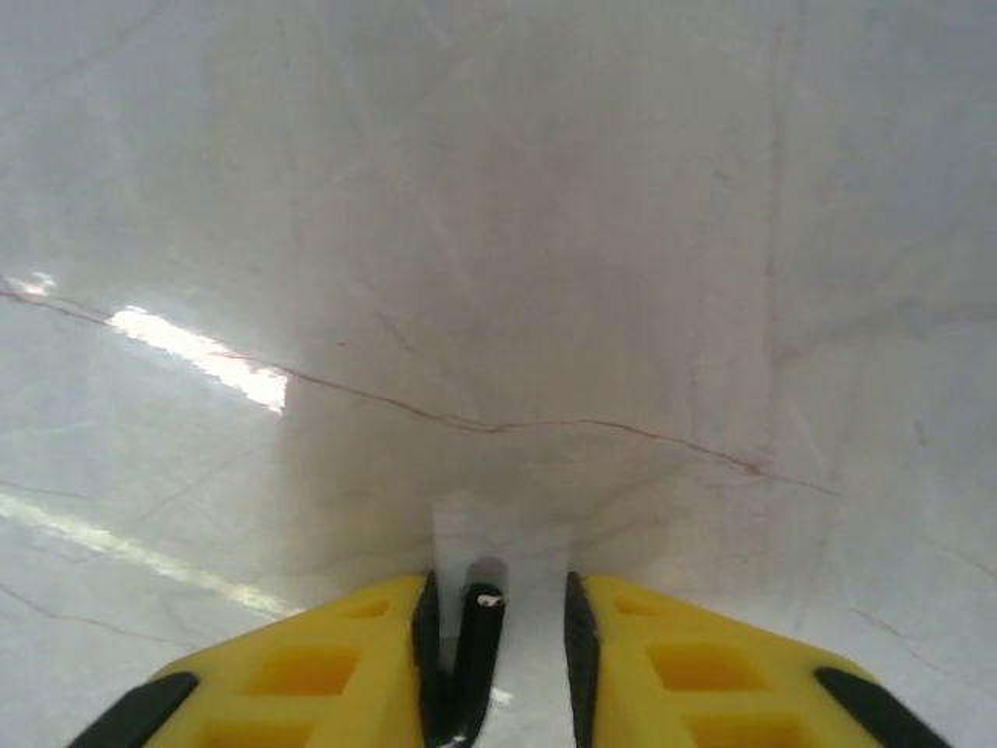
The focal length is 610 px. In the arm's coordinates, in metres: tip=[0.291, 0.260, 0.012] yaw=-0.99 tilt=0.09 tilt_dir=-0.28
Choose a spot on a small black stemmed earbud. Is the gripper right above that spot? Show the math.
Small black stemmed earbud: at (475, 636)
Where the gripper would land: (500, 607)
Error right in the image ≈ -0.004 m
Error up in the image ≈ -0.004 m
Image right, in the arm's axes = (cos(yaw), sin(yaw)) = (cos(-0.99), sin(-0.99)) = (0.549, -0.836)
Image up, in the arm's axes = (-sin(yaw), cos(yaw)) = (0.836, 0.549)
Move = error right × image right + error up × image up = -0.004 × (0.549, -0.836) + (-0.004) × (0.836, 0.549) = (-0.006, 0.001) m
Goal = tip + move = (0.291, 0.260) + (-0.006, 0.001) = (0.285, 0.261) m
Length of the move = √((-0.006)² + 0.001²) = 0.006 m
Lined up (within 0.02 m)? 0.006 < 0.02, so yes
